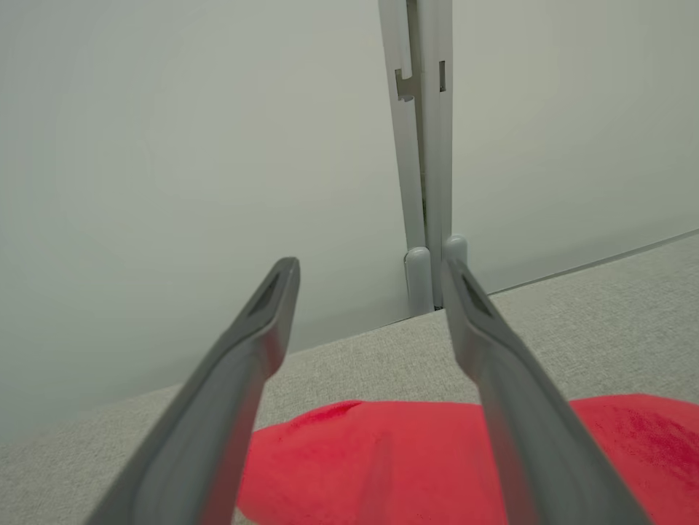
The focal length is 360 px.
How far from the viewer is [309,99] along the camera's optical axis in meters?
0.395

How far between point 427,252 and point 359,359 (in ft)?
1.033

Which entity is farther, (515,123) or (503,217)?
(503,217)

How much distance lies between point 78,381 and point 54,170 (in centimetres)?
35.2

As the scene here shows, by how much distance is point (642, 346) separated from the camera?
22.8cm

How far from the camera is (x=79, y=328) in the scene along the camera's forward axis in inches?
20.14

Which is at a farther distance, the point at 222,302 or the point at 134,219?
the point at 222,302

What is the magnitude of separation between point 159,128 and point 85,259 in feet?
0.678

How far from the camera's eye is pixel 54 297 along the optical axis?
18.71 inches

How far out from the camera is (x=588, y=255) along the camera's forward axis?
633 millimetres

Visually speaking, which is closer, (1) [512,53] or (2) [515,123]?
(1) [512,53]

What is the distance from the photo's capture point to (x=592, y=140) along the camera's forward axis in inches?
19.36

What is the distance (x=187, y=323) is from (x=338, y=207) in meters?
0.293

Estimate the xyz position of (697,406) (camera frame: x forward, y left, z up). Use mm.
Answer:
(173, -182, -76)

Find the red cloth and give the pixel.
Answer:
(366, 452)

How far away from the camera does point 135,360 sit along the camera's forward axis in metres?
0.562

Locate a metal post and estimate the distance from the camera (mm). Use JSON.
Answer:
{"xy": [439, 146], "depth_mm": 462}

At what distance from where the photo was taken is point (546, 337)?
0.251 meters

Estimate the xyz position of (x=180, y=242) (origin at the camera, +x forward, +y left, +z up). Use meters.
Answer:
(0.466, 0.220, 0.027)
